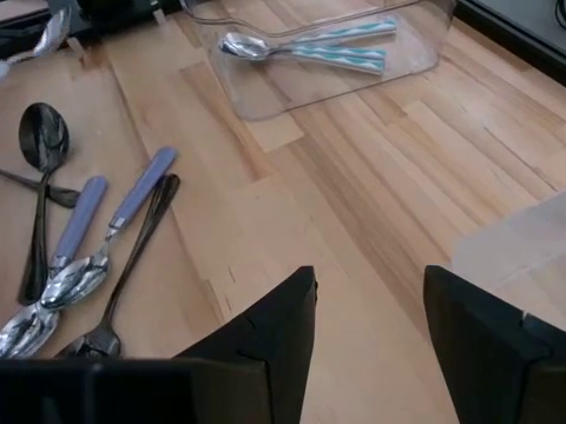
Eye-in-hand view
**Which side of the photo is the dark spoon seen at (44,133) not on, left or right? Return JSON.**
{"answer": "right"}

**If you removed whichever of the silver spoon seen at (76,282) or the handle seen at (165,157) is further right in the image, which would remain? Return JSON.**
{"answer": "the silver spoon"}

**Would pushing the handle toward the gripper mean moving it leftward in the camera's view? Return JSON.**
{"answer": "no"}

